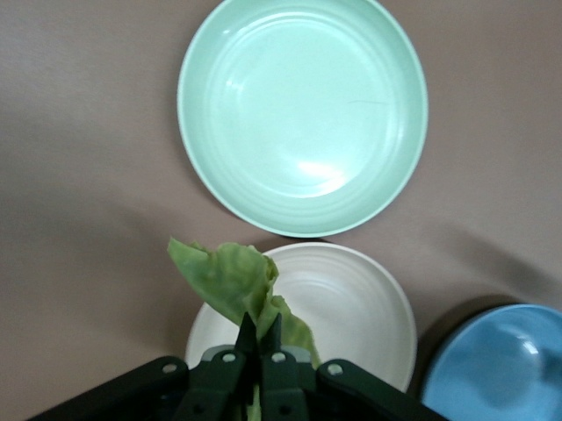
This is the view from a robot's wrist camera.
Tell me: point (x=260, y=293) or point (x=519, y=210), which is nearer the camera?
point (x=260, y=293)
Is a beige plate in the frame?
yes
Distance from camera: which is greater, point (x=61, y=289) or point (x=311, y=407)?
point (x=61, y=289)
